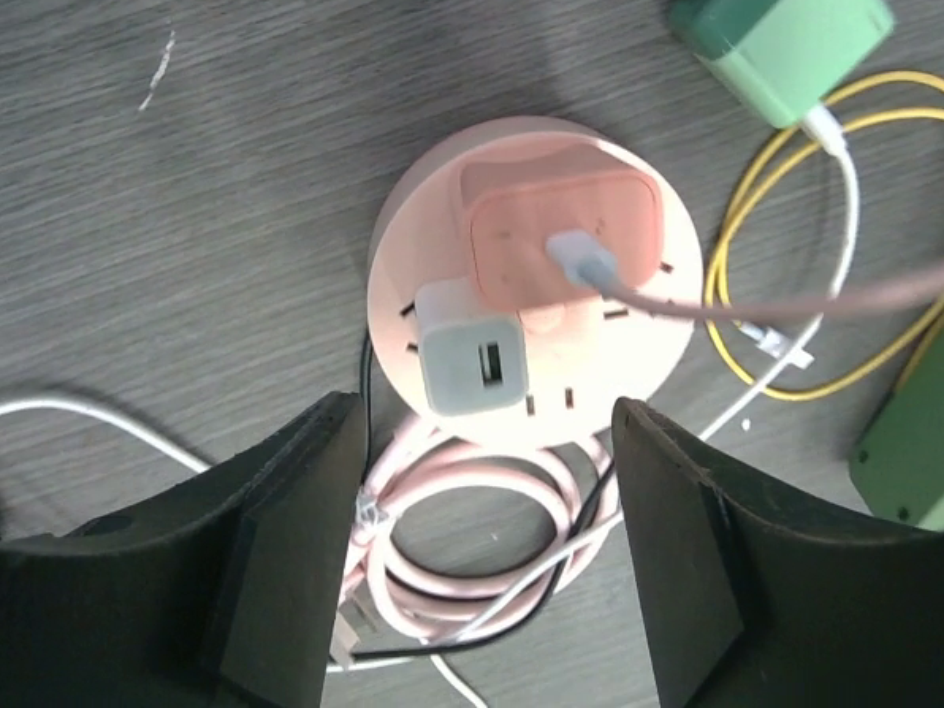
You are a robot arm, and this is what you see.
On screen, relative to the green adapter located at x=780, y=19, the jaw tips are lower.
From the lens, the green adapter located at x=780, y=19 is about 16.2cm away.
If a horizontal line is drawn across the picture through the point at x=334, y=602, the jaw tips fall above it.
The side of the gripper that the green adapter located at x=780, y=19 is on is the right.
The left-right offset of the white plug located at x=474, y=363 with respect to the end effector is 0.3cm left.
